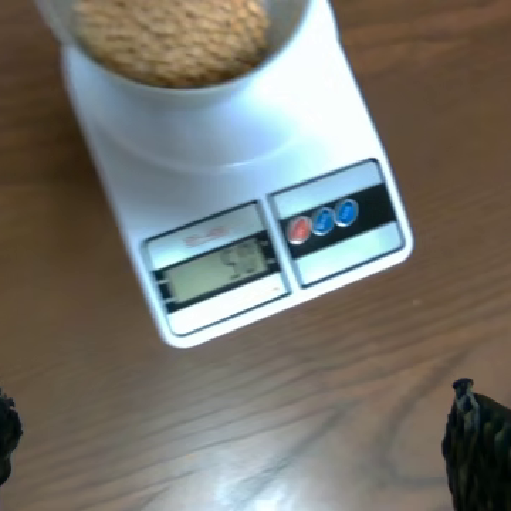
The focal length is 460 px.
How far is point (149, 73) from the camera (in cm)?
21.7
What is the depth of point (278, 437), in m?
0.262
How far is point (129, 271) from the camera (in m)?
0.261
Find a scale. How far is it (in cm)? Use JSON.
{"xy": [242, 165], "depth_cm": 23.6}
